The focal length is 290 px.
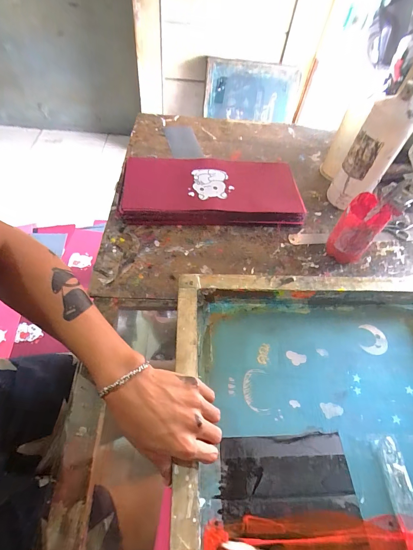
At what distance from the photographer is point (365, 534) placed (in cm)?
32.0

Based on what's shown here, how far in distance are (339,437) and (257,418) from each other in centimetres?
10.8

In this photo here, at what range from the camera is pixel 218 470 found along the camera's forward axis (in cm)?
34.2

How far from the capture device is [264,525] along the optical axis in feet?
1.038

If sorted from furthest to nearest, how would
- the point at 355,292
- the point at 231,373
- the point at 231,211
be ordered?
the point at 231,211, the point at 355,292, the point at 231,373

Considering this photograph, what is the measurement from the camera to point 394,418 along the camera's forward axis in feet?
1.289

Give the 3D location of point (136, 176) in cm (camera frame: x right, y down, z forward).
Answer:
(-15.8, -22.5, 65.9)

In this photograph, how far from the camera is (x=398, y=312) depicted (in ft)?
1.589

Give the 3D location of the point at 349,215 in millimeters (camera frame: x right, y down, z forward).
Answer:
(230, -96, 470)

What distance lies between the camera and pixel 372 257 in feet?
1.834

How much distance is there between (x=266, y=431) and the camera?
371mm

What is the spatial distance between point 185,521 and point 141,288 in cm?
30.7

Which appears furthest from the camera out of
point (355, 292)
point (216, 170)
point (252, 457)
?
point (216, 170)

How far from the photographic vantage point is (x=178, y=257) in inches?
20.68

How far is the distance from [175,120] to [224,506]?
2.708 feet

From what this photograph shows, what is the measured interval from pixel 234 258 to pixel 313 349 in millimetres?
204

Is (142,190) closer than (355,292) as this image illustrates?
No

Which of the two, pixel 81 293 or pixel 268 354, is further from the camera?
pixel 268 354

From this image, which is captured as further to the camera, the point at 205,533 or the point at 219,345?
the point at 219,345

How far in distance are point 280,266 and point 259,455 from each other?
0.307 meters

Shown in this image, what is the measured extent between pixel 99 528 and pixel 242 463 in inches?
7.19

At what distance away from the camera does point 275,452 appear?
1.176 ft

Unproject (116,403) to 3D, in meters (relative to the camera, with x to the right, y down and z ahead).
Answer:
(-0.088, 0.126, 0.284)
